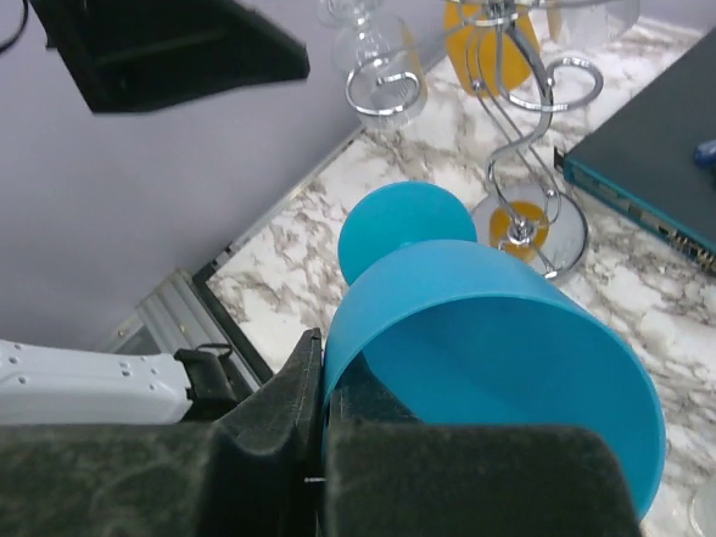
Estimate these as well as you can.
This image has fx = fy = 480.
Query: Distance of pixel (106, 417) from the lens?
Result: 41.9 cm
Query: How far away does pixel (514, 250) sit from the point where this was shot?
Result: 57.0 cm
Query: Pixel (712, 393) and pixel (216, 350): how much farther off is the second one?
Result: 20.3 cm
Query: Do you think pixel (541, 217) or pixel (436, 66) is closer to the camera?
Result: pixel (541, 217)
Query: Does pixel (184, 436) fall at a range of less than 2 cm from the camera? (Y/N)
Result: N
